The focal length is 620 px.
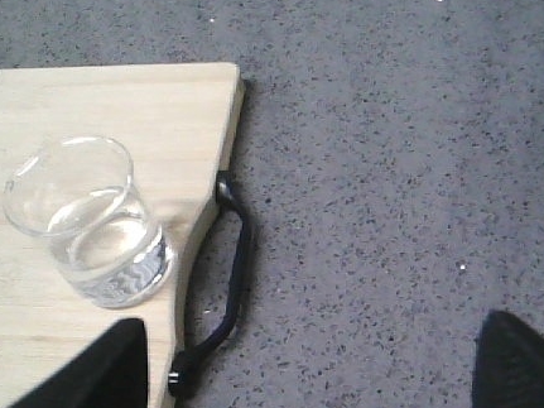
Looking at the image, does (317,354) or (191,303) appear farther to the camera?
(191,303)

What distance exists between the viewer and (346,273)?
0.282m

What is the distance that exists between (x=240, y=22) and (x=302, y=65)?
0.214ft

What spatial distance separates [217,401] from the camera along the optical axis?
0.256 m

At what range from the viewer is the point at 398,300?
0.883ft

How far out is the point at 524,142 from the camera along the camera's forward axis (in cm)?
31.0

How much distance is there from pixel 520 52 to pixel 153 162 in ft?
0.718

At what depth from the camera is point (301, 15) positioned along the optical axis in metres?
0.409

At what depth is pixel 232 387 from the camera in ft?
0.848

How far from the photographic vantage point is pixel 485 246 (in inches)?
10.92

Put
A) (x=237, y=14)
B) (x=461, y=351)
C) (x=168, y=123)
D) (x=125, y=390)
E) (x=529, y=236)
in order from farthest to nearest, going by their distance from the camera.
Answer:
(x=237, y=14), (x=168, y=123), (x=529, y=236), (x=461, y=351), (x=125, y=390)

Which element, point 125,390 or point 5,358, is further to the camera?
point 5,358

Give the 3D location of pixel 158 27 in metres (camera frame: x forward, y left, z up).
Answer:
(0.426, 0.077, 0.120)

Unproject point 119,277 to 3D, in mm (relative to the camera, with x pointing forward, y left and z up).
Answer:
(259, 62, -30)

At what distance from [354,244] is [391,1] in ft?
0.633

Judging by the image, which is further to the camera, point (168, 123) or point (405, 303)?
point (168, 123)

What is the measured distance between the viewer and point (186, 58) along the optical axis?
400 mm

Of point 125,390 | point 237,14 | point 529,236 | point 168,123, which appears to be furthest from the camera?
point 237,14

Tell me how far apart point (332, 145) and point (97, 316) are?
0.146 meters

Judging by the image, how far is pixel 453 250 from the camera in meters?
0.279

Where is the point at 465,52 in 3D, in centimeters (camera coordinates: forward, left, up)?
(36.0, -11.5, 9.0)

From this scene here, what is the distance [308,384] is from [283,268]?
0.188 feet

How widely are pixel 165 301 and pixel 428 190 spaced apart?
0.446 ft
